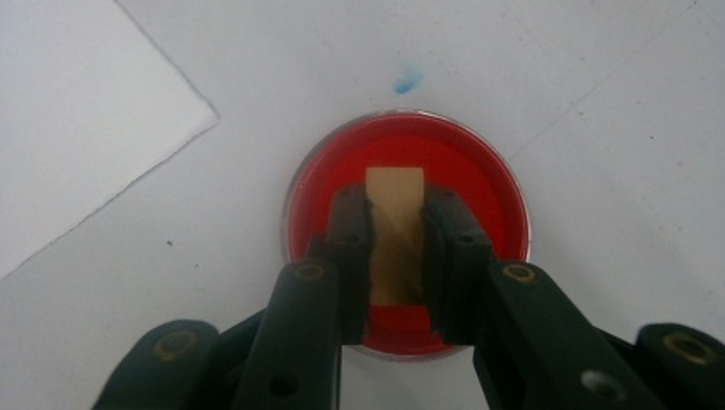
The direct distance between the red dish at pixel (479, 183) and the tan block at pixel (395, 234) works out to 1.7 inches.
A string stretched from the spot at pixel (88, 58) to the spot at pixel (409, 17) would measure 4.6 inches.
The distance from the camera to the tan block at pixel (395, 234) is 3.7 inches.
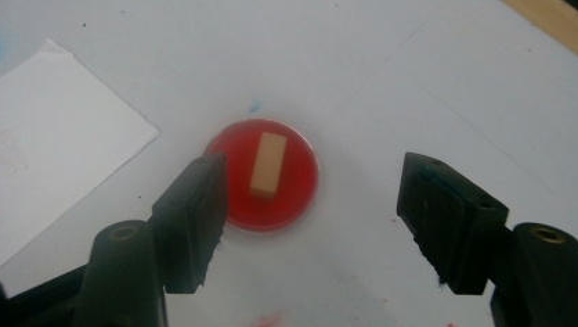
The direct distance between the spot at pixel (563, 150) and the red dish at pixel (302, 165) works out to 9.2 inches.
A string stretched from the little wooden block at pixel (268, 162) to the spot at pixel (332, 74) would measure 4.4 inches.
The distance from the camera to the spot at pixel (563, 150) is 10.1 inches.
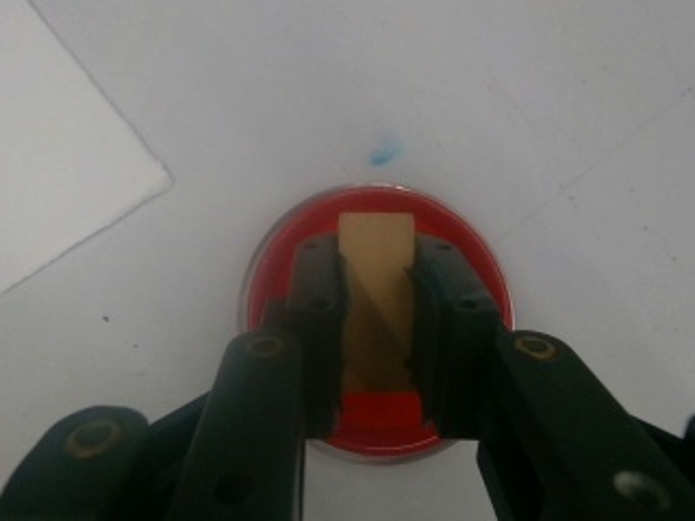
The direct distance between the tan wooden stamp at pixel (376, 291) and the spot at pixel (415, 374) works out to 0.7 inches.
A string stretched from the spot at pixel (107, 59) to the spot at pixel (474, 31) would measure 5.1 inches.
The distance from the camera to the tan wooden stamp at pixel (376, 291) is 3.7 inches.
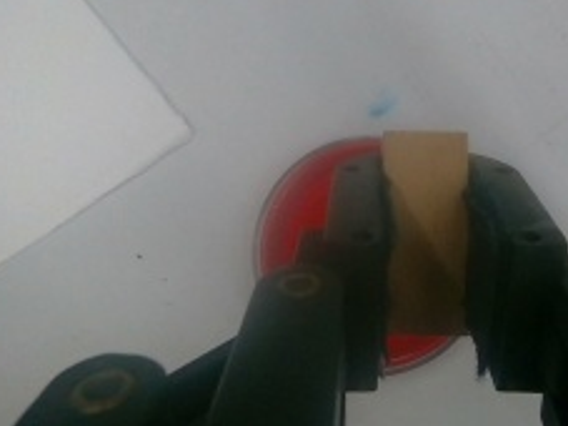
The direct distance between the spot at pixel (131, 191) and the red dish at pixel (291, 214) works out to 2.3 inches.
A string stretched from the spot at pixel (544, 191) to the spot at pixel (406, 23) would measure 3.4 inches.
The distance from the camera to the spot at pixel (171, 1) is 8.3 inches.
